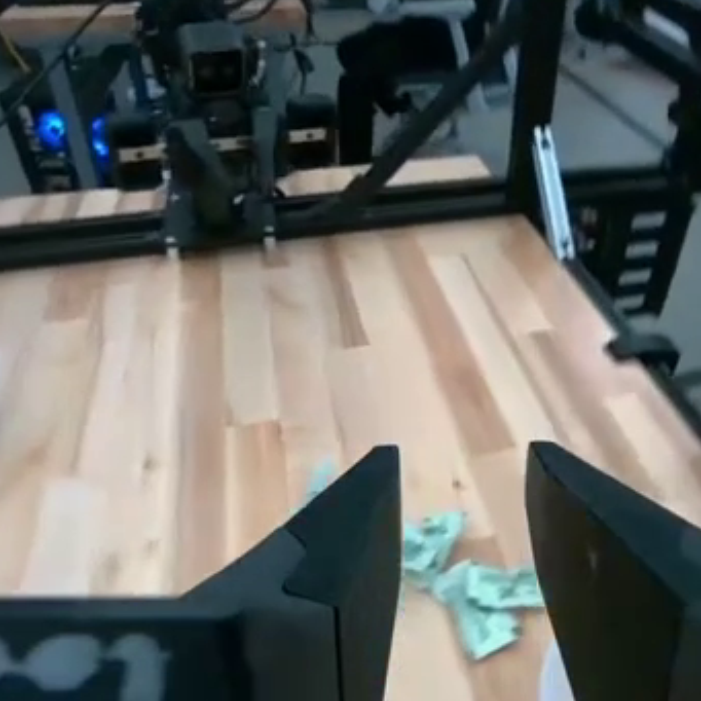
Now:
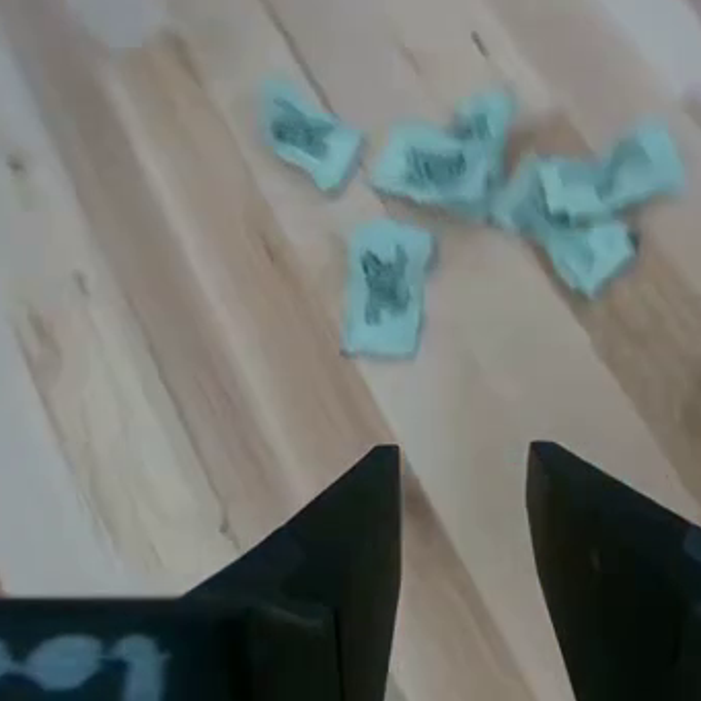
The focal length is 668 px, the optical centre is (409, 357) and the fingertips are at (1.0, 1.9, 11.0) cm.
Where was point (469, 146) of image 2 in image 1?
[429, 540]
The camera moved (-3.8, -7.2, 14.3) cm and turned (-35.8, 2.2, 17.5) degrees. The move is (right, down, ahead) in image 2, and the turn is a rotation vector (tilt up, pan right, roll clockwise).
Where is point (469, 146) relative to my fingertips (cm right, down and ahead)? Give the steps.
In image 1: (429, 540)
Lens distortion: small
Without the rotation = (429, 540) rotated by (35.8, -2.2, -17.5) degrees = (392, 103)
Shift in x = 392 - 469 = -77 px
Pixels from centre = 392 - 409 = -17 px
Depth = (focal length * move right - pixels from centre * move ahead) / shift = (668 * (-3.8) - (-17) * 14.3) / (-77) = (-2538.4 - (-243.1)) / (-77) = -2295.3 / (-77) = 29.8 cm
Right of the camera = (x - centre x) * depth / focal length = (469 - 409) * 29.8 / 668 = 2.7 cm
Down from the camera = (y - centre y) * depth / focal length = (146 - 357) * 29.8 / 668 = -9.4 cm
From the fingertips = (right, down, depth) - fingertips = (2.7, -9.4, 29.8) - (1.0, 1.9, 11.0) = (1.7, -11.3, 18.8) cm
Would the fingertips close on that exact spot? no
